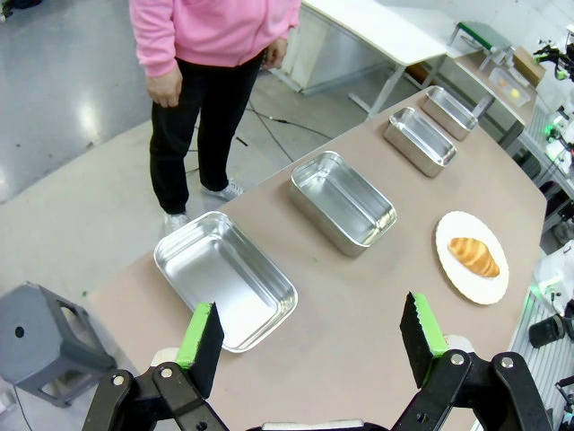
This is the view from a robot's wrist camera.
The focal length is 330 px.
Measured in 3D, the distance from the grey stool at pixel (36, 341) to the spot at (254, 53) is 39 inches.
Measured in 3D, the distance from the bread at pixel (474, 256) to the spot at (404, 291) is 8 inches.
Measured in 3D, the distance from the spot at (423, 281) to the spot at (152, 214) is 50 inches.
